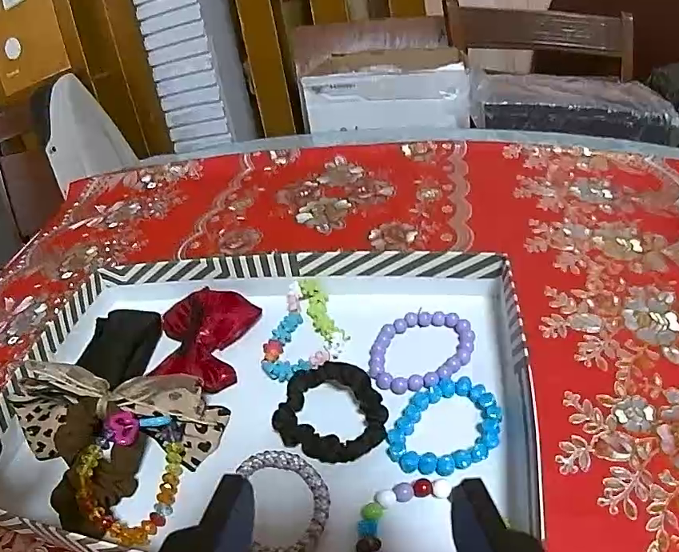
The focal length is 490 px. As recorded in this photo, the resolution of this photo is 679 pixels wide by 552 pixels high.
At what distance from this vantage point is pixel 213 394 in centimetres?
29.5

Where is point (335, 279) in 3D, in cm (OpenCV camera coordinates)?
(-0.3, 0.3, 35.3)

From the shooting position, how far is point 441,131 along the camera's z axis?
0.656 m

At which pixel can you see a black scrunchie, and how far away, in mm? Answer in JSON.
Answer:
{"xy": [330, 415], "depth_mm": 271}

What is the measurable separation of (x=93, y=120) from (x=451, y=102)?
887mm

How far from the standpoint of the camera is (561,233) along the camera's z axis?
402 millimetres

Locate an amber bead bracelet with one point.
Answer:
(130, 495)

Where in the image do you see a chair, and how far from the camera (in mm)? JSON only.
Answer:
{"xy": [538, 35], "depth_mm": 842}

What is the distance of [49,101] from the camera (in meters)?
1.063

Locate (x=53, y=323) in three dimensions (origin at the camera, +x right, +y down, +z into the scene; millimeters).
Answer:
(-222, 29, 333)

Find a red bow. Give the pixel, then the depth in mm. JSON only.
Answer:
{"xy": [206, 335], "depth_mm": 322}

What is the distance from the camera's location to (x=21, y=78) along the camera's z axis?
3.603 feet

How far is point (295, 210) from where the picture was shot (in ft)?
1.634

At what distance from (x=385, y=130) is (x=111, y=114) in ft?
2.829

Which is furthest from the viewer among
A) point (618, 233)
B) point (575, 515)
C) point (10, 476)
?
point (618, 233)

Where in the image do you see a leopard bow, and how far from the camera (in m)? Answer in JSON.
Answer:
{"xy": [111, 402], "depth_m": 0.255}

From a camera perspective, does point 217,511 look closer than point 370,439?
Yes

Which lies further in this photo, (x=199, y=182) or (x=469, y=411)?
(x=199, y=182)

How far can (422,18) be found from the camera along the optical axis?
940 millimetres

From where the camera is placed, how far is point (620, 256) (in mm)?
365

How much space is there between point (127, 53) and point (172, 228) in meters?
0.888

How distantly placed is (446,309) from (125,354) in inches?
8.74
